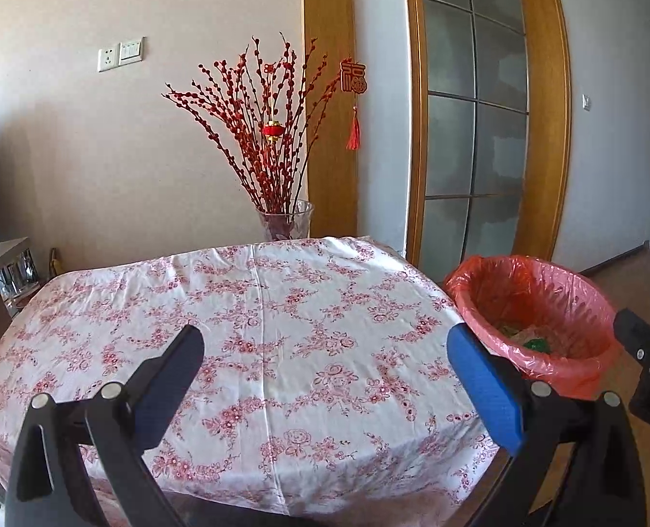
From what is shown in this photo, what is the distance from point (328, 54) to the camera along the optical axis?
0.73m

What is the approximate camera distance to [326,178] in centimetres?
90.4

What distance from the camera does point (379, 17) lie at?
0.71 metres

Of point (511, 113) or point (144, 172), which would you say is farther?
point (511, 113)

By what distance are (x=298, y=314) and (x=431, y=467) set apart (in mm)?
249

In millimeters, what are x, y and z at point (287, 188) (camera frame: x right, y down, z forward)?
(-84, -166, 639)

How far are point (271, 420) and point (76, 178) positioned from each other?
103.4 centimetres

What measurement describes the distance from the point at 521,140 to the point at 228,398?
1836mm

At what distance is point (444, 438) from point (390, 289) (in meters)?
0.23

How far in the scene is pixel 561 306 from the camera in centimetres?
40.7

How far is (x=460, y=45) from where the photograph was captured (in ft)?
3.43

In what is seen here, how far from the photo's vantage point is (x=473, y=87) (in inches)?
45.52

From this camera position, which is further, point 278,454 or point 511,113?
point 511,113

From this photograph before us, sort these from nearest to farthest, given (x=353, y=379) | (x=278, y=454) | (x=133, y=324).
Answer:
(x=278, y=454), (x=353, y=379), (x=133, y=324)

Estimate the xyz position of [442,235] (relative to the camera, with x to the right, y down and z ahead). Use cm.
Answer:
(62.0, -14.6, 148.4)

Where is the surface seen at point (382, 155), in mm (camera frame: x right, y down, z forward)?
(192, -359, 927)

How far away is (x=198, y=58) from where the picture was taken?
2.209ft

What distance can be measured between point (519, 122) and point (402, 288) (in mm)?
1558

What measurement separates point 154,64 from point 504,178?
1735mm

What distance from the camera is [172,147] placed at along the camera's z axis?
0.78 metres

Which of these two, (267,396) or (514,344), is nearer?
(267,396)

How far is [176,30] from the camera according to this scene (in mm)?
608

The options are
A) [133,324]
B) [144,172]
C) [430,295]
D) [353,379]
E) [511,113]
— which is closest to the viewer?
[353,379]
